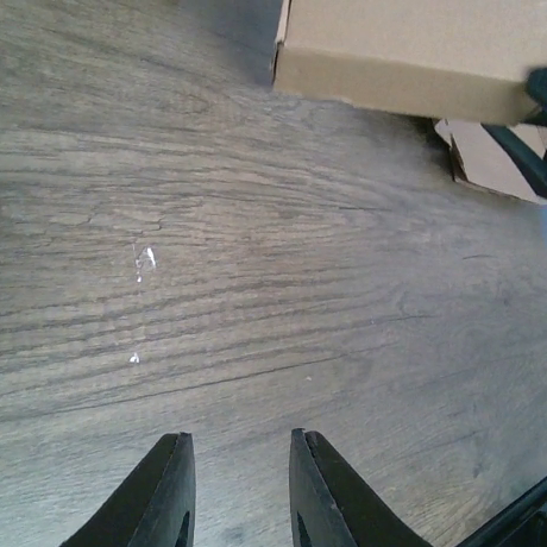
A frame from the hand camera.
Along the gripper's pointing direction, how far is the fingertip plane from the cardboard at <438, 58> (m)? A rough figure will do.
About 0.26 m.
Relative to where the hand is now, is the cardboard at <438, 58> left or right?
Right.
